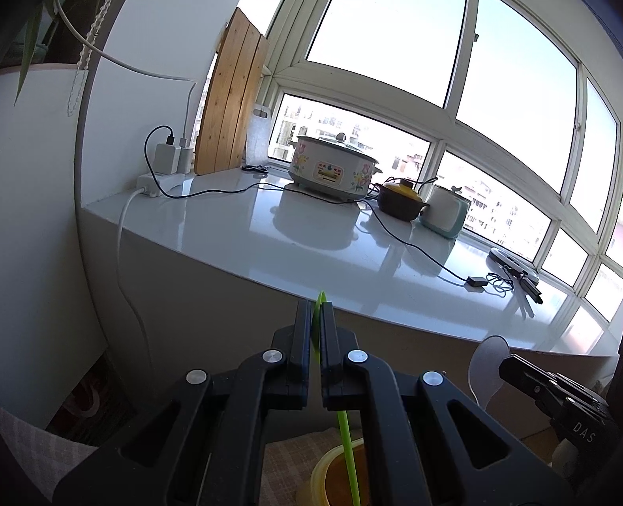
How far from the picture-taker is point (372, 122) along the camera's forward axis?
0.83m

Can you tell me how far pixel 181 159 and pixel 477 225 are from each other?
1160 mm

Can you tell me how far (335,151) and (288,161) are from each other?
1.235 ft

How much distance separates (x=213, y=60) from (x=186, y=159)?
0.831ft

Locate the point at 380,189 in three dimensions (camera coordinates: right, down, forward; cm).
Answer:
(22.6, -20.7, 75.9)

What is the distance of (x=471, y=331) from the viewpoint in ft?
0.85

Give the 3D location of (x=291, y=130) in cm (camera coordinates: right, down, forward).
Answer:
(-7.8, -48.8, 88.2)

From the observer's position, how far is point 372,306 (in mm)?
255

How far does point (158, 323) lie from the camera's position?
0.28 meters

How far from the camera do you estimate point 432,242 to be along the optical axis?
59.8 cm

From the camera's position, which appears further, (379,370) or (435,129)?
(435,129)

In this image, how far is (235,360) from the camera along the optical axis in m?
0.28

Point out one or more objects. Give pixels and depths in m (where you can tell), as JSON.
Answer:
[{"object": "yellow container", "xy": [318, 475]}, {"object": "green spoon", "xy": [348, 448]}, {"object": "checked cloth", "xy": [296, 456], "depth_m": 0.229}]

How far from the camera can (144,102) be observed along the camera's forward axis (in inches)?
10.78

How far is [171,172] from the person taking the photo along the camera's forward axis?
371 mm

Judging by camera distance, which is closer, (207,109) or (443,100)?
(207,109)

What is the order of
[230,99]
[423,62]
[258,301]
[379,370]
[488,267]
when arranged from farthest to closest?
[423,62] → [488,267] → [230,99] → [258,301] → [379,370]

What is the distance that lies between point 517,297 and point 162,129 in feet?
2.83
